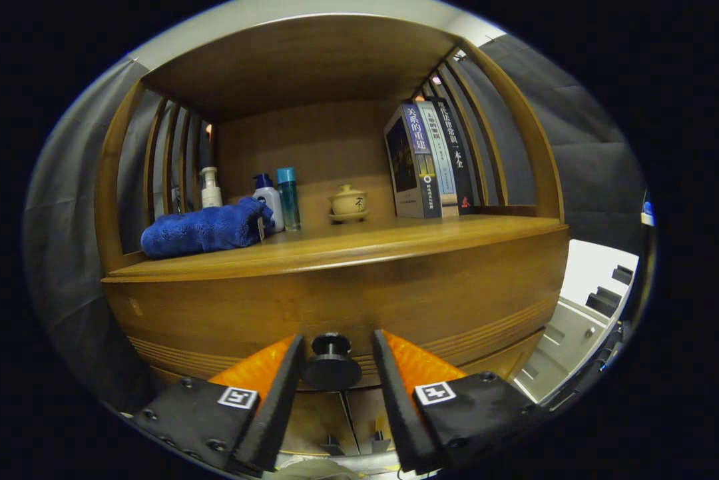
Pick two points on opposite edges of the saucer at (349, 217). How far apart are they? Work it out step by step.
Actual span ≈ 7.2 cm
Edge pixels: (331, 218), (367, 214)
Span in the image = √((367 - 331)² + (218 - 214)²) = 36 px
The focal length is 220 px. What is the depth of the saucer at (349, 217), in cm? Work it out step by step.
Depth = focal length · actual span / span in the image = 220 · 7.2 / 36 = 44.0 cm
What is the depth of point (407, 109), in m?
0.293
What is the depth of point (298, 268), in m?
0.146
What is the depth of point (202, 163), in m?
0.402
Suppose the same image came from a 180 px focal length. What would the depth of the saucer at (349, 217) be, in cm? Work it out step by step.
Depth = focal length · actual span / span in the image = 180 · 7.2 / 36 = 36.0 cm
